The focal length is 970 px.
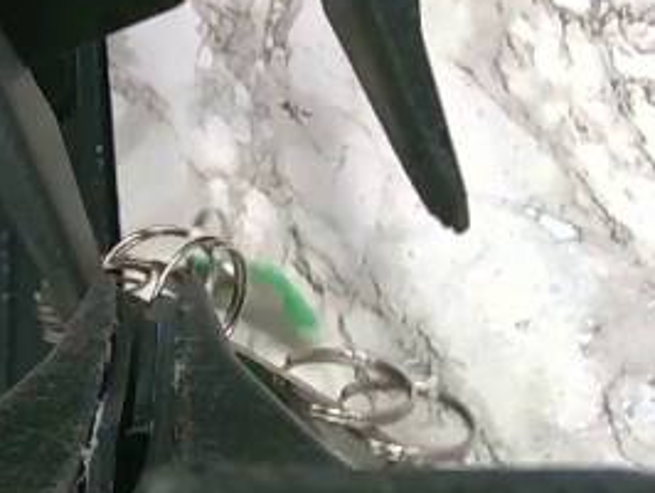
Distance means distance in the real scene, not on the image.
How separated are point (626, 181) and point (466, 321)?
0.243ft

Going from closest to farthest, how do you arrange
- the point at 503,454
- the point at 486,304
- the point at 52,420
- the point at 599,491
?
the point at 599,491
the point at 52,420
the point at 503,454
the point at 486,304

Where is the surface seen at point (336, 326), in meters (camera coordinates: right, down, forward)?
(0.002, 0.027, 0.332)

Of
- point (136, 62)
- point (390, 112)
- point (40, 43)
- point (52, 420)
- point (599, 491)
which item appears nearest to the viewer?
point (599, 491)

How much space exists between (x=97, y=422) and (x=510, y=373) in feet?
0.783

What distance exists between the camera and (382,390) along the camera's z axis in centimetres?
31.0

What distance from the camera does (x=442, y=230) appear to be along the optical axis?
34.4 cm

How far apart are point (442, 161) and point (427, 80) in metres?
0.013

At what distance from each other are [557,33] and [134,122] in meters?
0.173

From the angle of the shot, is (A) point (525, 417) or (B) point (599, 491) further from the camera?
(A) point (525, 417)

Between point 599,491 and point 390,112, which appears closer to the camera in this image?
point 599,491

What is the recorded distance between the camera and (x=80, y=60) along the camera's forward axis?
1.401ft

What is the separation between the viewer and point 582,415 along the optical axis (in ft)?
0.993

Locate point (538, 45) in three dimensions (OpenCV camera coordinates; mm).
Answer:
(80, -78, 379)

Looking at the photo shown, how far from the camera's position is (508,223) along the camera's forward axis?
1.118 ft

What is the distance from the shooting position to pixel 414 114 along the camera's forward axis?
157 millimetres

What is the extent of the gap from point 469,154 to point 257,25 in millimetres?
116

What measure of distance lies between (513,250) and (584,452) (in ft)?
0.232

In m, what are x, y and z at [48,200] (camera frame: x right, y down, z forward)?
(-0.045, -0.007, 0.151)

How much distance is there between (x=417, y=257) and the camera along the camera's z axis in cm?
34.1

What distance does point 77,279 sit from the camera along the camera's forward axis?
15.3 centimetres

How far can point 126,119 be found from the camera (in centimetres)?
40.2
